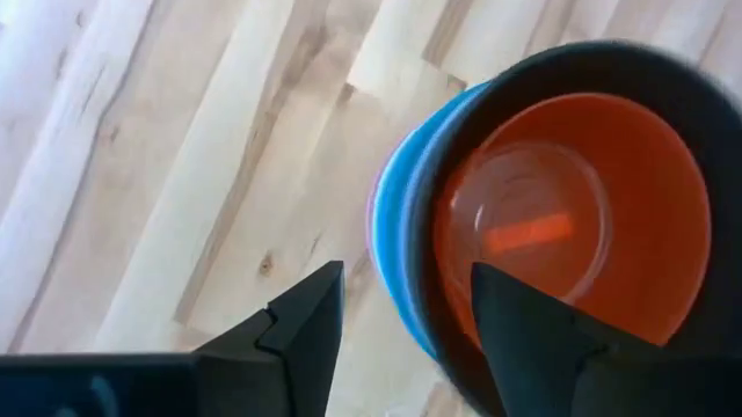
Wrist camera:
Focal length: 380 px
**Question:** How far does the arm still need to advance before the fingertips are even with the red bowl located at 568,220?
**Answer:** roughly 3.2 in

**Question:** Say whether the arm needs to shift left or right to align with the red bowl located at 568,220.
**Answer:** right

